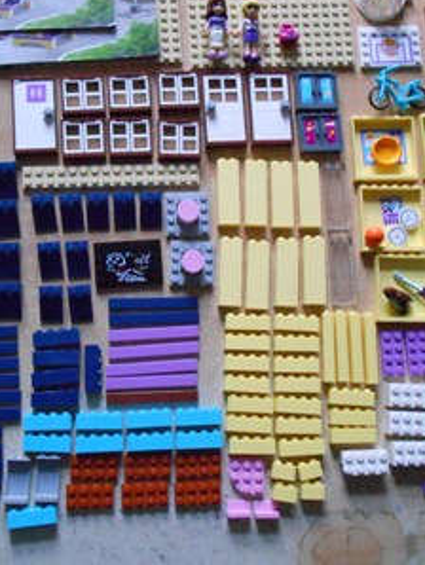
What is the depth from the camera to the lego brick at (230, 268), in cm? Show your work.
Edges: (231, 237), (229, 308)
Physical size across the view ≈ 5.1 cm
Size in pixels = √((231 − 229)² + (308 − 237)²) = 71 px
Focal length ≈ 640 px
Depth = focal length × physical size / size in pixels = 640 × 5.1 / 71 = 46.0 cm
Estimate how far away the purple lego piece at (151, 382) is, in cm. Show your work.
Edges: (104, 384), (197, 380)
Physical size across the view ≈ 6.5 cm
Size in pixels = √((197 − 104)² + (384 − 380)²) = 93 px
Depth = focal length × physical size / size in pixels = 640 × 6.5 / 93 = 44.7 cm
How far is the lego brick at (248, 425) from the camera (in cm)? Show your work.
Edges: (224, 424), (273, 425)
Physical size across the view ≈ 3.4 cm
Size in pixels = √((273 − 224)² + (425 − 424)²) = 49 px
Depth = focal length × physical size / size in pixels = 640 × 3.4 / 49 = 44.4 cm
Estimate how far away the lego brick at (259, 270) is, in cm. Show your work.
Edges: (258, 240), (257, 310)
Physical size across the view ≈ 5.1 cm
Size in pixels = √((258 − 257)² + (310 − 240)²) = 70 px
Depth = focal length × physical size / size in pixels = 640 × 5.1 / 70 = 46.6 cm
